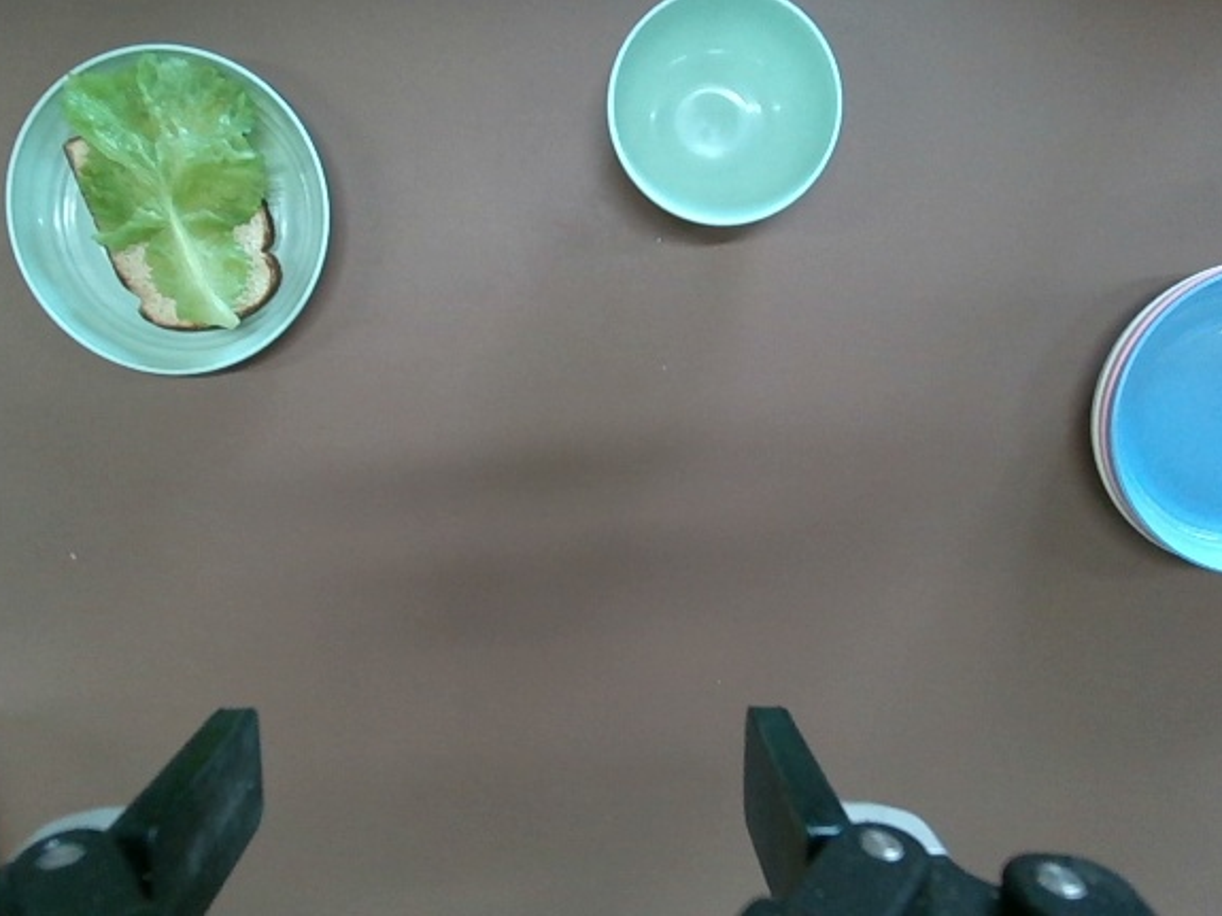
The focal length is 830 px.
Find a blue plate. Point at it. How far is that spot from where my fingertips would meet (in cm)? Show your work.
Where the fingertips would meet: at (505, 726), depth ≈ 16.4 cm
Blue plate: at (1176, 417), depth ≈ 53.9 cm
Forward = object depth − fingertip depth = 53.9 − 16.4 = 37.5 cm
Right of the fingertips ≈ 42.0 cm
Down from the fingertips ≈ -6.1 cm
Straight-line distance = √(forward² + right² + down²) = √(37.5² + 42.0² + (-6.1)²) = 56.6 cm
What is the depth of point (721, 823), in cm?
57.9
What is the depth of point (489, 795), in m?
0.576
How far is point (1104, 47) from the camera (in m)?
0.515
